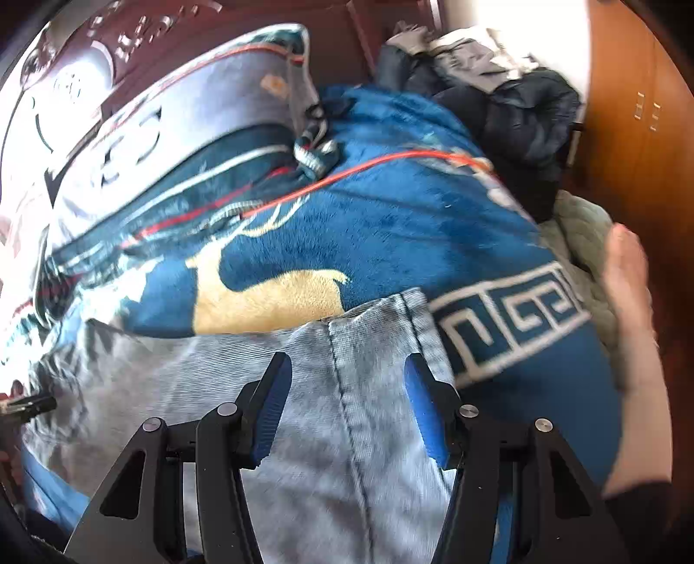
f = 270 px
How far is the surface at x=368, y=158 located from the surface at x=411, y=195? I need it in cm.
8.1cm
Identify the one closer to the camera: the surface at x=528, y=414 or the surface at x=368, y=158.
The surface at x=528, y=414
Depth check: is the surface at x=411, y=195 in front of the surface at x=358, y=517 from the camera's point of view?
No
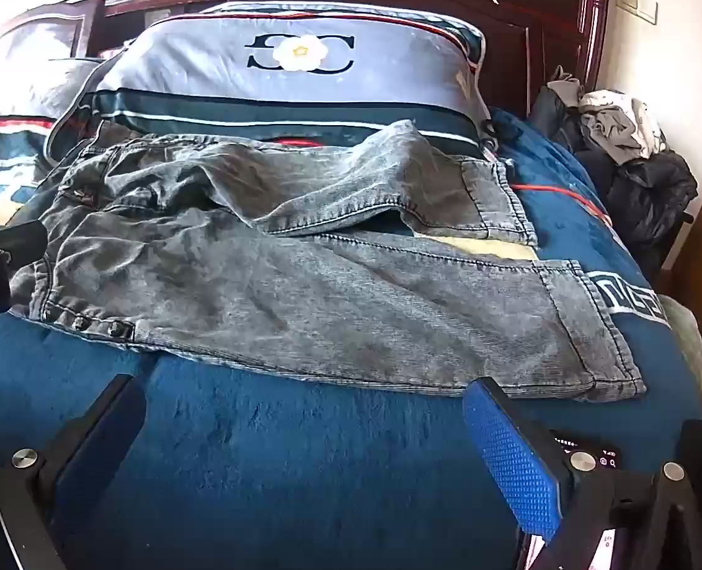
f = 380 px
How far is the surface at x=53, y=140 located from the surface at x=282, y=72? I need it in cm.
36.7cm
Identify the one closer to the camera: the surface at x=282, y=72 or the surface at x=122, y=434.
The surface at x=122, y=434
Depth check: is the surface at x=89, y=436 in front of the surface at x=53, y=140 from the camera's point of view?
Yes
